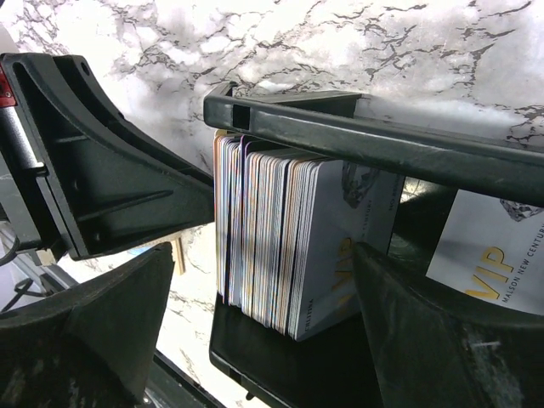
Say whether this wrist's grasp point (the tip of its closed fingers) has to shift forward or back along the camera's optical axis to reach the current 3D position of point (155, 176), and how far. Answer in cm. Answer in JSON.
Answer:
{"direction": "forward", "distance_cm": 2.7}

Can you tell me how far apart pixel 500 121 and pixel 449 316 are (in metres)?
0.096

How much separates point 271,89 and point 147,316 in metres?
0.130

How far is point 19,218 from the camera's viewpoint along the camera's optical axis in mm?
155

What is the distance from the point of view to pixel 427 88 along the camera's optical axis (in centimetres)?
13.8

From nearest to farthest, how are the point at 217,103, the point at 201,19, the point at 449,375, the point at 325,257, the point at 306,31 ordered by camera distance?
the point at 449,375 → the point at 217,103 → the point at 325,257 → the point at 306,31 → the point at 201,19

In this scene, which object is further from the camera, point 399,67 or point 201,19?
point 201,19

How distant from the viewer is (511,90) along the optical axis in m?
0.122

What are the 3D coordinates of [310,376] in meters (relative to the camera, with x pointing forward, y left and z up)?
(0.132, -0.014, -0.068)

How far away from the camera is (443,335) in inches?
2.70

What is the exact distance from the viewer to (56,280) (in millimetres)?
532

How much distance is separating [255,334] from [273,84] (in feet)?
0.425

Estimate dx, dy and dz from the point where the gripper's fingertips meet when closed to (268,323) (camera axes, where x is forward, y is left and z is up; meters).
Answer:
(0.007, -0.003, -0.035)

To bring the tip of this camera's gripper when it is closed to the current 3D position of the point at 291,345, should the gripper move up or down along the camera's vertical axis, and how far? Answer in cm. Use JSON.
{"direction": "down", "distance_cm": 4.2}

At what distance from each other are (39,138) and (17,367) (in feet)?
0.395

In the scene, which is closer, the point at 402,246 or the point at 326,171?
the point at 326,171

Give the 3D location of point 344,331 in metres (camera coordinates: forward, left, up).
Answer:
(0.152, -0.032, -0.057)

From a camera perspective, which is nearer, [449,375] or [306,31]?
[449,375]

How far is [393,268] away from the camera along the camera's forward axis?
0.107 metres

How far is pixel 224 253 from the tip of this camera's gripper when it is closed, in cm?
2.3

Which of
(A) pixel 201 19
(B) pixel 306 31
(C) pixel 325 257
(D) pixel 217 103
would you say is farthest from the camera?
(A) pixel 201 19

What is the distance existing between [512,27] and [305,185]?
0.092m

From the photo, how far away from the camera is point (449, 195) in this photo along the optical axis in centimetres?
14.4

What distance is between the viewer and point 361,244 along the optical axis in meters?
0.139

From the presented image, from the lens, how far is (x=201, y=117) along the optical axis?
22.3 cm

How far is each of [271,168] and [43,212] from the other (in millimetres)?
118

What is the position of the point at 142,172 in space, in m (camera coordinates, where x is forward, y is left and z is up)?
(0.174, 0.069, 0.018)
